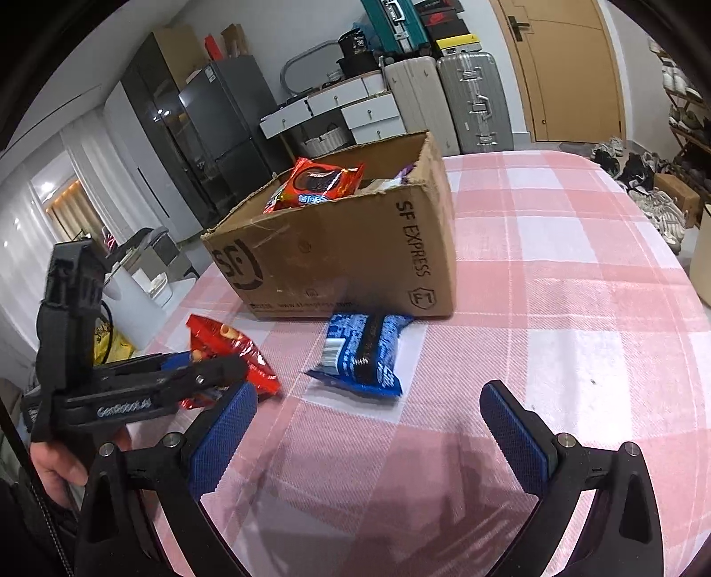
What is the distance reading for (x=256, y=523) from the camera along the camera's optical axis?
134 millimetres

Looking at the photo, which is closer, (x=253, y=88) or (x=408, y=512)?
(x=408, y=512)

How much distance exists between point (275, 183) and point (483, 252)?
0.874 ft

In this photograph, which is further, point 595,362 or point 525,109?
point 525,109

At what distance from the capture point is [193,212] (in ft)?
9.609

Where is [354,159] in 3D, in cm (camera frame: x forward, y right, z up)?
(28.8, -1.5, 17.3)

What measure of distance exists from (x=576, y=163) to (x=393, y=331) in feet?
1.520

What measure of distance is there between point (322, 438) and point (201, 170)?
133.12 inches

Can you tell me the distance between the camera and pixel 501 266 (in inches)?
9.00

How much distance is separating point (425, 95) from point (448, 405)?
82.36 inches

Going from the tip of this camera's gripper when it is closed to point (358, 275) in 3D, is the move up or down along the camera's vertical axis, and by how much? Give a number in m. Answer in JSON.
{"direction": "up", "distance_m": 0.058}

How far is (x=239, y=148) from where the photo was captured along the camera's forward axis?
81.94 inches

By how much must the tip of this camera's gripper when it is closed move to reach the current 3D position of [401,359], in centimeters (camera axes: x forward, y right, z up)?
(7.0, 2.4, -0.3)

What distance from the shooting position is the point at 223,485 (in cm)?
16.1

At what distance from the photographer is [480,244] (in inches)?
10.24

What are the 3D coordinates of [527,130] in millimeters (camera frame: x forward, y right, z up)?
(1868, 1542, 1689)

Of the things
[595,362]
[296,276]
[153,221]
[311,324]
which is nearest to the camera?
[595,362]

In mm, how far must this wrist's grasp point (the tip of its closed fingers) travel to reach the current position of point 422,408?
59

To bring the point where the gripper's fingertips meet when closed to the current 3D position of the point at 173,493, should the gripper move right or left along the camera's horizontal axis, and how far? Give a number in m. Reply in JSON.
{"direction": "left", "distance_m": 0.048}

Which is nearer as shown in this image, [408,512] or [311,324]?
[408,512]

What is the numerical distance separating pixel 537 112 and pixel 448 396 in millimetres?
2898

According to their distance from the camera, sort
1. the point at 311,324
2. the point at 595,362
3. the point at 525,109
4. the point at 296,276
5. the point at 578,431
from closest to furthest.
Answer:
the point at 578,431, the point at 595,362, the point at 296,276, the point at 311,324, the point at 525,109

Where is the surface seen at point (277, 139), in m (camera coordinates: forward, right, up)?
(2.211, -0.885, 1.638)

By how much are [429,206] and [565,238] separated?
18.9cm

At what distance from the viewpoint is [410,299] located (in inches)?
7.92

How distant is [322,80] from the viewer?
1.862 metres

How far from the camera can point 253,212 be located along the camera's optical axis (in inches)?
11.00
